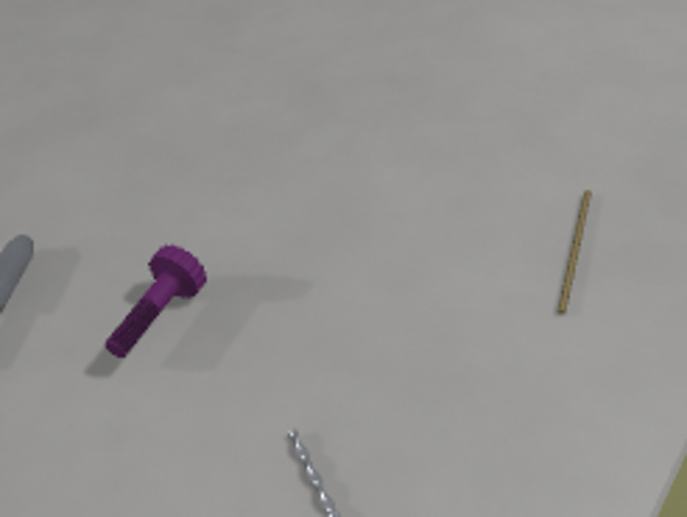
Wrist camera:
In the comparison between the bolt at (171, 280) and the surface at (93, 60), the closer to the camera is the bolt at (171, 280).
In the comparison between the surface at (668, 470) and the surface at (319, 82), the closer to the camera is the surface at (668, 470).
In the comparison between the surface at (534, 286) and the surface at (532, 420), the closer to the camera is the surface at (532, 420).
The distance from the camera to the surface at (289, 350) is 0.277m.
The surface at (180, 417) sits 0.258m from the camera.
